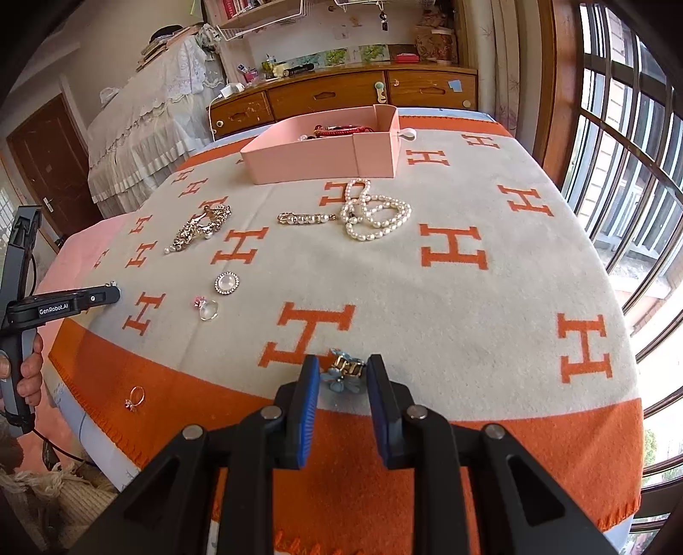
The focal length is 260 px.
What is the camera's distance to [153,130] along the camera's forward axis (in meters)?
0.909

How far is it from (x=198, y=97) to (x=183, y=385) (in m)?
1.474

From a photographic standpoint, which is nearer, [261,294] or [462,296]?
[462,296]

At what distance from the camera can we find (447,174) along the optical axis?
0.229 m

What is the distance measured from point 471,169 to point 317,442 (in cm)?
28.0

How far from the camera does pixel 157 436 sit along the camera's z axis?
0.395 ft

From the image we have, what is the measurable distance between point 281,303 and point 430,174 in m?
0.192

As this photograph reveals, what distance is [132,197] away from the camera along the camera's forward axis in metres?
1.249

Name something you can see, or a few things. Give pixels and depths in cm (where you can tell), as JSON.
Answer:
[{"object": "pearl brooch", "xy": [226, 282], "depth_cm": 18.3}, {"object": "gold ring", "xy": [135, 397]}, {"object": "wooden desk", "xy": [341, 96], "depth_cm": 80.1}, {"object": "pearl necklace", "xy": [376, 211]}]

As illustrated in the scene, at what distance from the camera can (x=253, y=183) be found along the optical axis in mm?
291

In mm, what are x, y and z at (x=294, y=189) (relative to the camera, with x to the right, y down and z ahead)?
(-51, -111, 258)

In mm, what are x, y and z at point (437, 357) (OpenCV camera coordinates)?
(49, 33, 127)

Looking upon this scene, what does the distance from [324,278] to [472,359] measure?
105 mm

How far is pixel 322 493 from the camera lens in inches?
3.75

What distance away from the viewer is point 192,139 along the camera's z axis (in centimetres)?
98.7

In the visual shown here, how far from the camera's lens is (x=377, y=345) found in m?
0.138

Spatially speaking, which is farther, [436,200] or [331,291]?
[436,200]

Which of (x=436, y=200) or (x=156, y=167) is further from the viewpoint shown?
(x=156, y=167)
